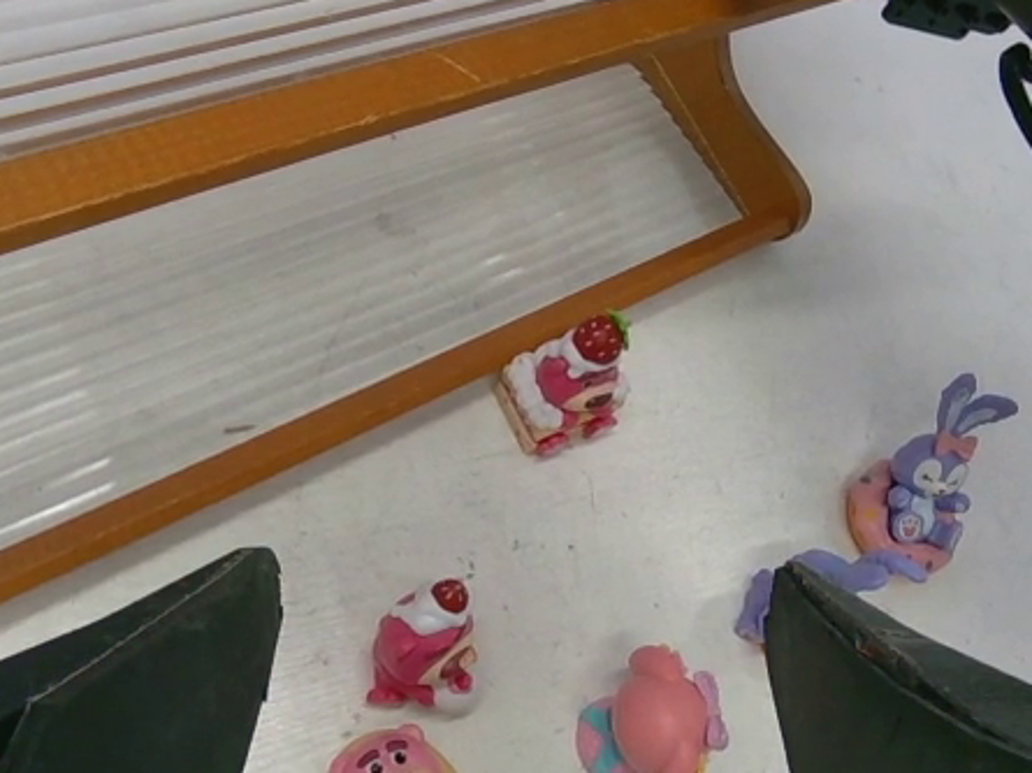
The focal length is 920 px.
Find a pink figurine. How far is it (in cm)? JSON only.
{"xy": [659, 730], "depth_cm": 33.7}
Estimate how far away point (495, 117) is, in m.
0.481
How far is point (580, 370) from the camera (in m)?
0.377
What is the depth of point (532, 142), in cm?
48.5
